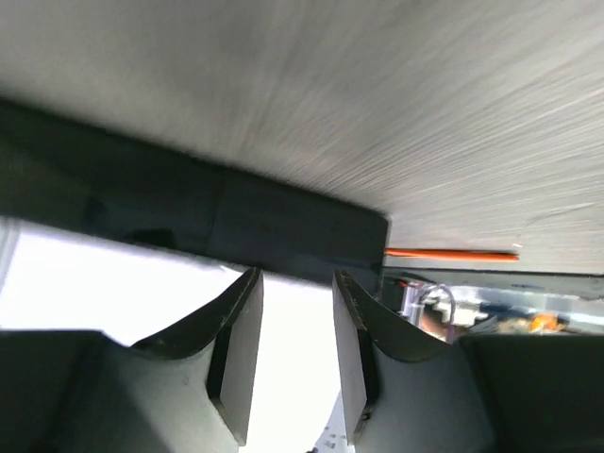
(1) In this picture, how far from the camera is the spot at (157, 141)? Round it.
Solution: 18 cm.
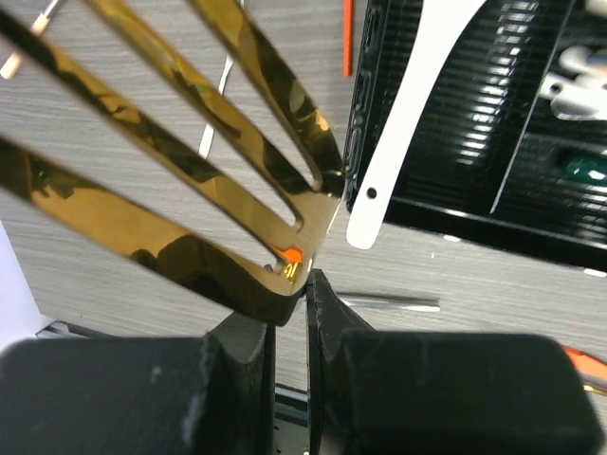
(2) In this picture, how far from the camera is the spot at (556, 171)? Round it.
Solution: 21 cm.
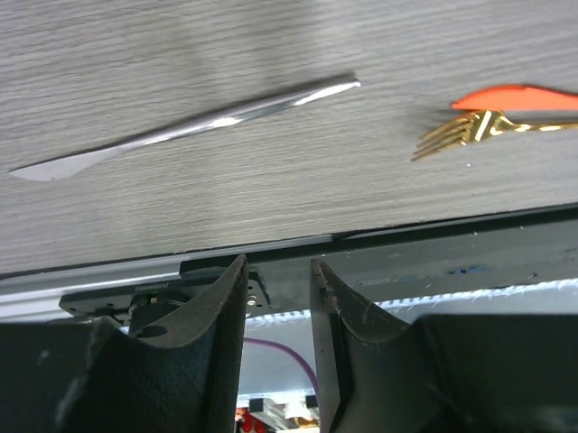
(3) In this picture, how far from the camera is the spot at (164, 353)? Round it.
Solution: 4 cm.
